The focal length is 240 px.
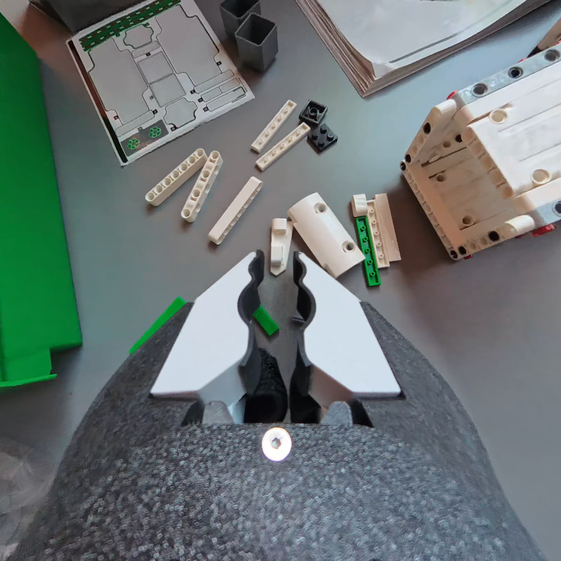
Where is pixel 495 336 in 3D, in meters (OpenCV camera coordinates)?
(0.131, 0.034, 0.143)

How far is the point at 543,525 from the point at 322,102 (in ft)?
0.96

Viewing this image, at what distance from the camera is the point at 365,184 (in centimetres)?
16.7

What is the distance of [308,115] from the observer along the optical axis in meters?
0.18

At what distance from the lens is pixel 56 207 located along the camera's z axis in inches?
6.93

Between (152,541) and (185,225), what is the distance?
165 millimetres

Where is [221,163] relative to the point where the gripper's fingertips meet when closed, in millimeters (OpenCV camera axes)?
(-44, -74, 25)

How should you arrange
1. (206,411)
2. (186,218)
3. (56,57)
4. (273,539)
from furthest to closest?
(56,57) → (186,218) → (206,411) → (273,539)

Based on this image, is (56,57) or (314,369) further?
(56,57)

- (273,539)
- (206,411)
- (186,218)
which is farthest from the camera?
(186,218)

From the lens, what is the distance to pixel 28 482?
0.458 ft

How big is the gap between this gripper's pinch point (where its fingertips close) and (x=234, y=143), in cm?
10.2

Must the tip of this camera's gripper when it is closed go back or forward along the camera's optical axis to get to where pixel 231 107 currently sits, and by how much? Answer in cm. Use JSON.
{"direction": "forward", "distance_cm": 3.3}

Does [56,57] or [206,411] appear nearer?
[206,411]

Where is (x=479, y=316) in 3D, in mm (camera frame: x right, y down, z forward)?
(123, 22, 146)

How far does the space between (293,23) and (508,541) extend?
0.993 ft

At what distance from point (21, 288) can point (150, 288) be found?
2.48 inches

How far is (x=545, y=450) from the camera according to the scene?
131 millimetres

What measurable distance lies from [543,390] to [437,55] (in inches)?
9.39

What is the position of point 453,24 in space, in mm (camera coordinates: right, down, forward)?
(129, -192, 176)

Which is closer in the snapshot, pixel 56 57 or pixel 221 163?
pixel 221 163

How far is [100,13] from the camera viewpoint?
208mm

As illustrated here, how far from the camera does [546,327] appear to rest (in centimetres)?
14.2

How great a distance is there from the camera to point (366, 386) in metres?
0.07

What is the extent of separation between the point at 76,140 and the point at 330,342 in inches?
9.98

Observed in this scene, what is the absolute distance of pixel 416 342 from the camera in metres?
0.15

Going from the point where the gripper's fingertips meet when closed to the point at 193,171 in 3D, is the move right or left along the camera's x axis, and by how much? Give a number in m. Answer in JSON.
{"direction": "left", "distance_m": 0.065}
